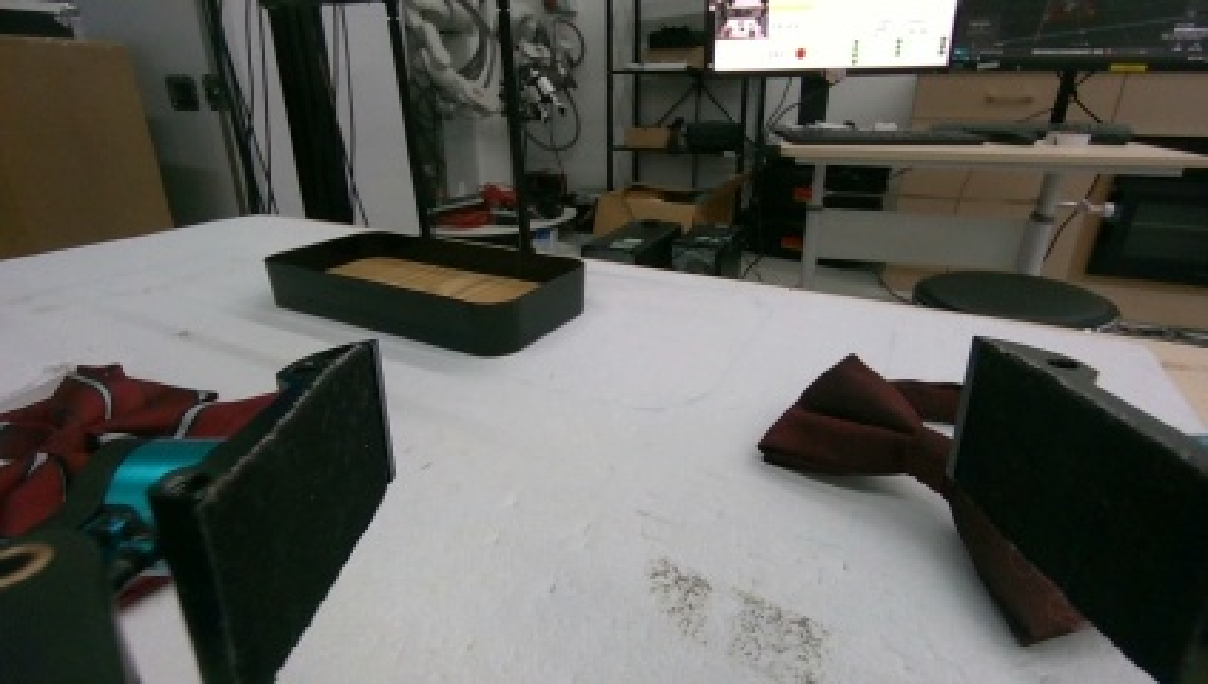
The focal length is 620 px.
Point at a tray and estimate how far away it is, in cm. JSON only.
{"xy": [397, 292], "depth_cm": 33.8}
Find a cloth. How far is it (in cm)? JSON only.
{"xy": [850, 431], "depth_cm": 21.7}
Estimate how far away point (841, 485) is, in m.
0.218
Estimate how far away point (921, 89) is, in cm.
218.1
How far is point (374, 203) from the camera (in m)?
2.014
